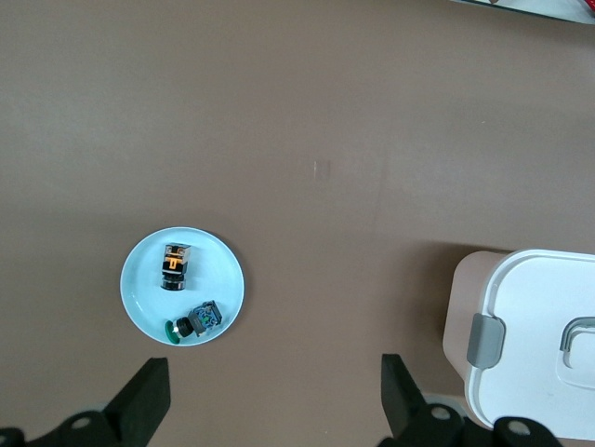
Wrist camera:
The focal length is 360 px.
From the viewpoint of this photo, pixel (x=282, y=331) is 576 millimeters away.
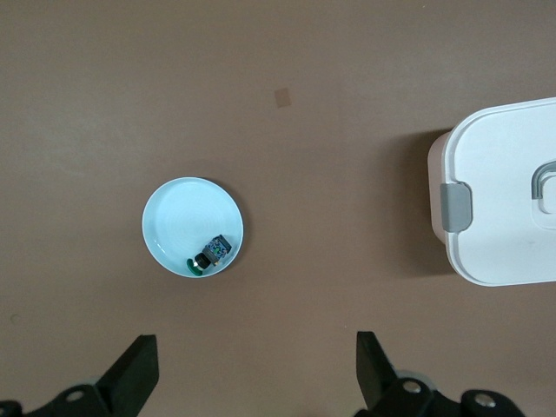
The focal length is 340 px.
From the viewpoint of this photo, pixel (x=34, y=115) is 600 millimeters away.
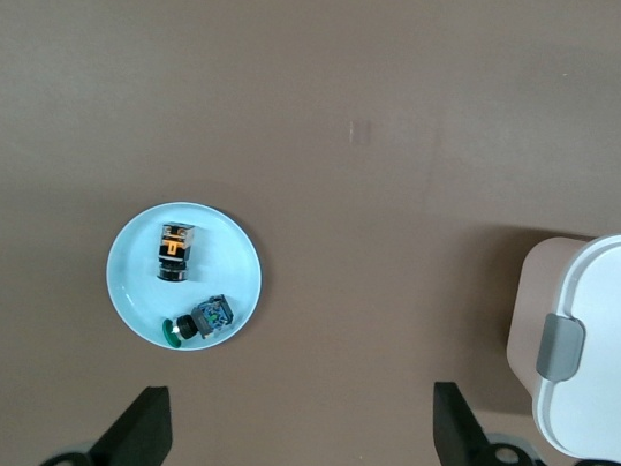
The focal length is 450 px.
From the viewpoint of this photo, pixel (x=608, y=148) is 540 millimeters away.
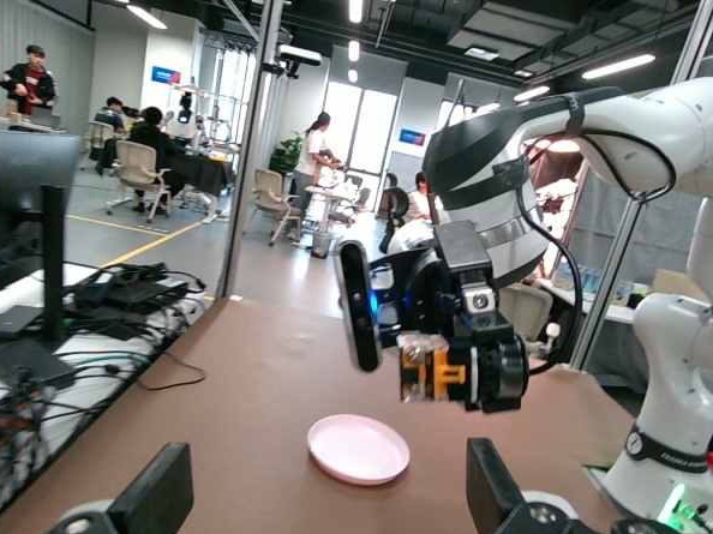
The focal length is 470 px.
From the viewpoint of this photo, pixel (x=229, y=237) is 1361 millimeters away.
